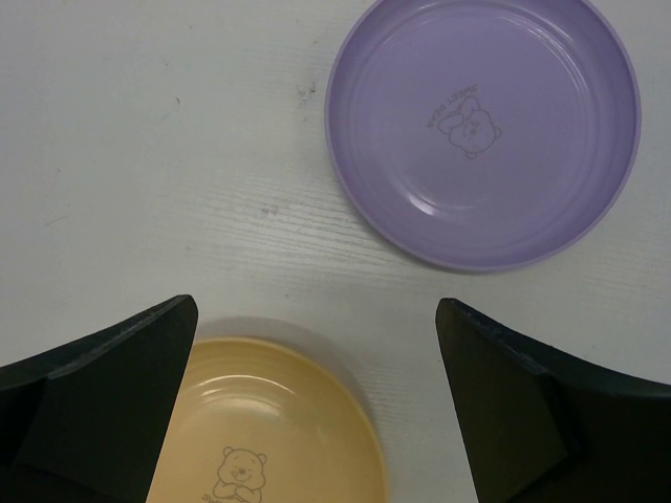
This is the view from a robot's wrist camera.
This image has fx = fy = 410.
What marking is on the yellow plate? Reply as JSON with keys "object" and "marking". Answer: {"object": "yellow plate", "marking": "line drawing of a bear"}
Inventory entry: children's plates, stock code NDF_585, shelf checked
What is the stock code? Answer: NDF_585
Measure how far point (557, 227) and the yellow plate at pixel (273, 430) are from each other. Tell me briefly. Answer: Somewhere around 233mm.
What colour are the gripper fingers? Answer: Black
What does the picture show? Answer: Two round plates, one purple and one yellow, lie on a whitish surface, with two dark gripper fingers reaching in from the sides.
